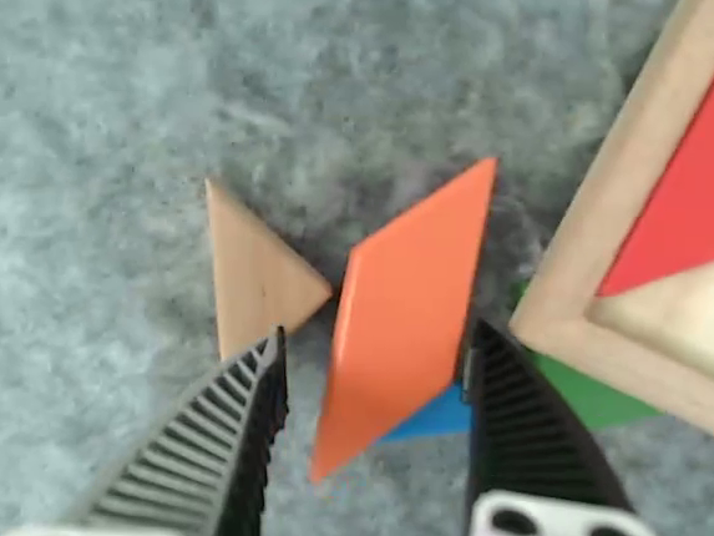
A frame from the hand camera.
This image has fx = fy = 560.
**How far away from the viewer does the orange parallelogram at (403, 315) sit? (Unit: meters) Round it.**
0.11 m.

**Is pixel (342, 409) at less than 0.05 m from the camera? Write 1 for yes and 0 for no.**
0

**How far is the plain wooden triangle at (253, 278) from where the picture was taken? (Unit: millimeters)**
Approximately 120 mm.

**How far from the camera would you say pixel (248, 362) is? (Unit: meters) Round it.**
Depth: 0.11 m.

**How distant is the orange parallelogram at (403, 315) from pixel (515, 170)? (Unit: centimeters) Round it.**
4 cm

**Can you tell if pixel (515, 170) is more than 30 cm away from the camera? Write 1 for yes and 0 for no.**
0

